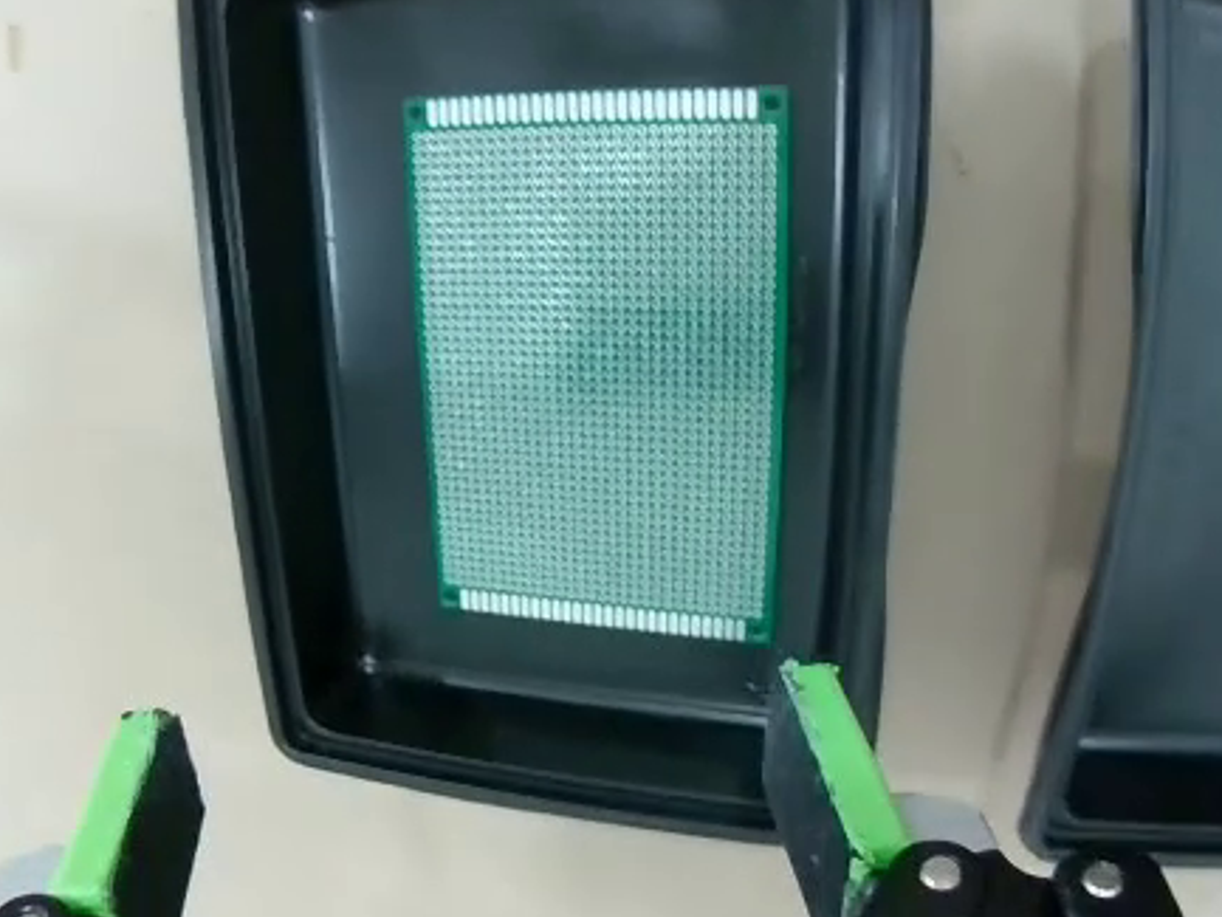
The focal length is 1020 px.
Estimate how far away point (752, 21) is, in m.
0.18
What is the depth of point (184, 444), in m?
0.26
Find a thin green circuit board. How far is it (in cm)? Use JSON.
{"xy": [599, 227], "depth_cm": 20.2}
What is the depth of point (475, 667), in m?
0.25
